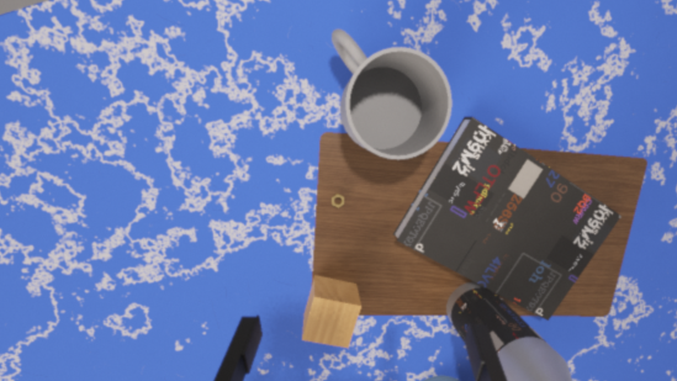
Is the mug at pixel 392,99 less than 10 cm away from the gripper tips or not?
No.
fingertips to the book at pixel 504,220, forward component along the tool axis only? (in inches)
8 in.
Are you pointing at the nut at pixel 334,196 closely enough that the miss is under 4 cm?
No.
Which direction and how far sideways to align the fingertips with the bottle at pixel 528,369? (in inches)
Right 5 in.
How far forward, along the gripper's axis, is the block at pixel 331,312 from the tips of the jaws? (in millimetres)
138 mm.
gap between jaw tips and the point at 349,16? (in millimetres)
295 mm.
